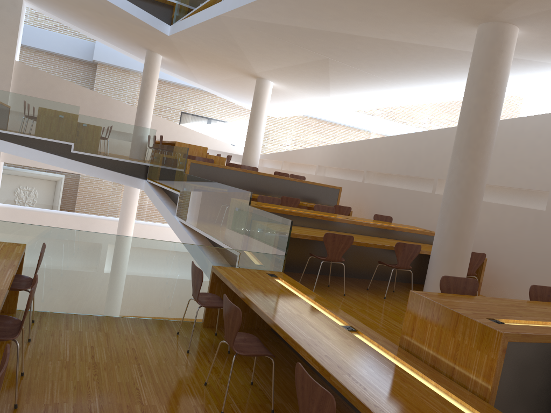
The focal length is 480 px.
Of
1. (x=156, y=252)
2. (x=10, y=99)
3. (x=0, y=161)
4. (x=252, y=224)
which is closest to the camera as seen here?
(x=156, y=252)

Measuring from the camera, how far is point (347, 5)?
570cm

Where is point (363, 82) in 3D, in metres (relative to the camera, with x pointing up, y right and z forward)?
(2.44, 1.72, 9.34)

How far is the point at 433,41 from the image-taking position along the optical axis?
6386 millimetres

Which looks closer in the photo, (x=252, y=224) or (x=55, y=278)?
(x=55, y=278)

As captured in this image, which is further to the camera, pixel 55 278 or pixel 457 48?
pixel 457 48

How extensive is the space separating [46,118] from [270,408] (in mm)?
8502

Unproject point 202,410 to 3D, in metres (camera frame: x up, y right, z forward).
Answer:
(-1.32, -0.47, 3.08)

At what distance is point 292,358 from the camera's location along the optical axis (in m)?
4.25

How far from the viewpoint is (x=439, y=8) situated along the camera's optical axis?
16.9 ft

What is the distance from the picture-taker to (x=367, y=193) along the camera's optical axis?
1011cm

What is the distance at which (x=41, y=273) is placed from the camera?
166 inches

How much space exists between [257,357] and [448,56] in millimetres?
5144

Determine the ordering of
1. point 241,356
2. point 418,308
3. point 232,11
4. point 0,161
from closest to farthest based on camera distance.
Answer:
point 418,308
point 241,356
point 232,11
point 0,161

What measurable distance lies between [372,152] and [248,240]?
5.25m

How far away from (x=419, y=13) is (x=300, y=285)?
340 centimetres

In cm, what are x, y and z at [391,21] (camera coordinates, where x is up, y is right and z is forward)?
(230, 144, 594)

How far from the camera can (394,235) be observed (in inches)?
268

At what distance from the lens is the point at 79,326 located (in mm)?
4081

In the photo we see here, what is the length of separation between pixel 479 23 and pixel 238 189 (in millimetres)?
3415

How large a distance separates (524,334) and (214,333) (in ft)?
9.14

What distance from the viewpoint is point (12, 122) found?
31.0 feet

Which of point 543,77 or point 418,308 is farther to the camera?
point 543,77
